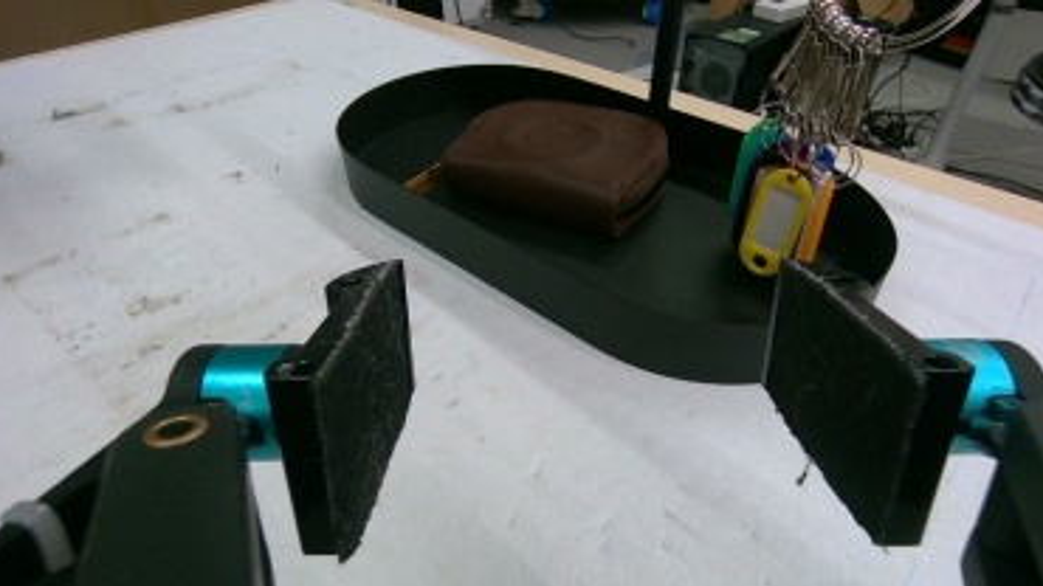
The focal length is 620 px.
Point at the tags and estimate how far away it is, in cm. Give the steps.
Pixel: (776, 212)
Opposite edges: (760, 275), (791, 170)
Apparent size = sqrt((791 - 760)^2 + (275 - 170)^2) = 109 px
Real size ≈ 4.7 cm
Depth = focal length * real size / apparent size = 620 * 4.7 / 109 = 26.7 cm
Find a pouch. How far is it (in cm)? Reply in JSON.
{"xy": [556, 156], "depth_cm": 30.4}
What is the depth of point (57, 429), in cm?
21.4
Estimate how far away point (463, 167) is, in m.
0.309
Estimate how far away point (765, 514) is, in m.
0.191
